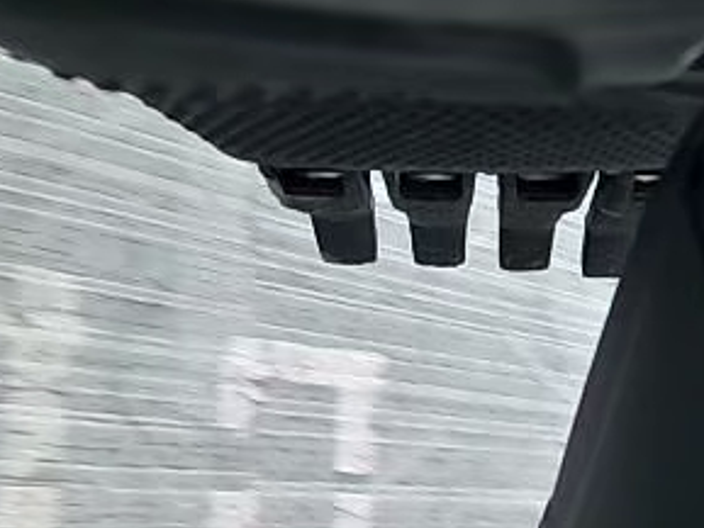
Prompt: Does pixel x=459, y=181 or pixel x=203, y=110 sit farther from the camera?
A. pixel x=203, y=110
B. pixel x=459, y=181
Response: B.

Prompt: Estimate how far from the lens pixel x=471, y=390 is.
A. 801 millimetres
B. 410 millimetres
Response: A.

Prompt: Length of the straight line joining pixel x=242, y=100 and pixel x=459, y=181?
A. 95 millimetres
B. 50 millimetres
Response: B.

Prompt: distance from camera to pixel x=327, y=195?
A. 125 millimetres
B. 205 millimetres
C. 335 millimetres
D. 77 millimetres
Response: A.

